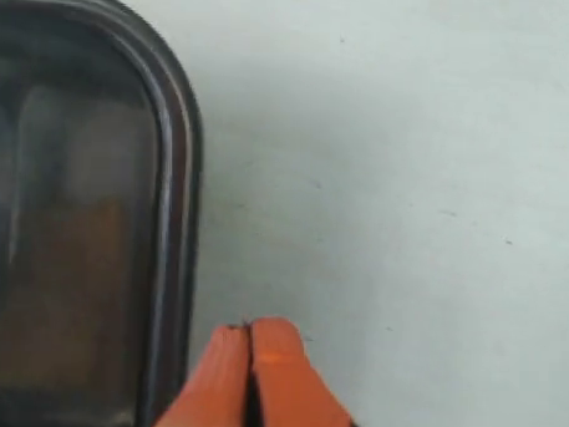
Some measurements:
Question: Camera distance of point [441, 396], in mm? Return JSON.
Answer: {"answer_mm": 214}

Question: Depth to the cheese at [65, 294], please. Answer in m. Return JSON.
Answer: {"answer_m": 0.148}

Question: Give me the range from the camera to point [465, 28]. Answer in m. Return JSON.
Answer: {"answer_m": 0.212}

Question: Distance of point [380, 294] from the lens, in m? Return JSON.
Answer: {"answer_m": 0.215}

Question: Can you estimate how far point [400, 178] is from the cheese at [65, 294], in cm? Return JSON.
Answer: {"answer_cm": 11.8}

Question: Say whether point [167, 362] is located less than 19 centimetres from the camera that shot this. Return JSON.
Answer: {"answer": true}

